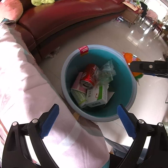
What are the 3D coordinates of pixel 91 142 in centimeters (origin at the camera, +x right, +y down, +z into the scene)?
(1.2, 10.4, 11.4)

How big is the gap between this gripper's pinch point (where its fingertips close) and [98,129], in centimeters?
9.0

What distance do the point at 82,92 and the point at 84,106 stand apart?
5.3cm

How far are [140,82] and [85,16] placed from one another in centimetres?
89.8

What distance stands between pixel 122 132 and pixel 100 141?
2.074 ft

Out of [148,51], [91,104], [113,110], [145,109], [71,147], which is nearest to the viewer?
[71,147]

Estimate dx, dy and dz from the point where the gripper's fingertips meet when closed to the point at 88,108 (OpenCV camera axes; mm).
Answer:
(13, 62, 174)

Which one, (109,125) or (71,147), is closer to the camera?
(71,147)

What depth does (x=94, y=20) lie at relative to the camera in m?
0.629

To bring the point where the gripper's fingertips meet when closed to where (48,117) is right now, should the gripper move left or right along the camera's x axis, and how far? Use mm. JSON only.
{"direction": "left", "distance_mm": 46}

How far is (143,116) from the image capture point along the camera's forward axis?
0.648m

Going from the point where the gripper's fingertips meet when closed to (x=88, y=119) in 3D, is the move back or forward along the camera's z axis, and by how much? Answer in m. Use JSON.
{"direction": "forward", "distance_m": 0.041}

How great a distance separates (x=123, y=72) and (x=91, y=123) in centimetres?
20.9

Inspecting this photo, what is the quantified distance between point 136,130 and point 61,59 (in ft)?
2.409

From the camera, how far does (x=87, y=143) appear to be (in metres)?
0.103

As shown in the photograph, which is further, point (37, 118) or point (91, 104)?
point (91, 104)

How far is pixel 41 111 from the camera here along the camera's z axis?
0.104 metres

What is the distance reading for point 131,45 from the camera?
975 mm

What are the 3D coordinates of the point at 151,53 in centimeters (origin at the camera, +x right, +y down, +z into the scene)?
(134.7, -60.8, 106.8)

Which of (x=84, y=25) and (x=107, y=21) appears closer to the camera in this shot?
(x=84, y=25)

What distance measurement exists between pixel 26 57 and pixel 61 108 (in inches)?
5.24

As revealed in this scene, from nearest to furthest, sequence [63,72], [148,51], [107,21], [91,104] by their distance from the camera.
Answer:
1. [63,72]
2. [91,104]
3. [107,21]
4. [148,51]

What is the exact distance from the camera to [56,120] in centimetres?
10.6

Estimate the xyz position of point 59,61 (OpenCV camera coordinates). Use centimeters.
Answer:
(-21.9, -19.8, 67.8)

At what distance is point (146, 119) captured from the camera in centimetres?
64.4

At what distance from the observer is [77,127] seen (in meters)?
0.119

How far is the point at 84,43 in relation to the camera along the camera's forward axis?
2.596ft
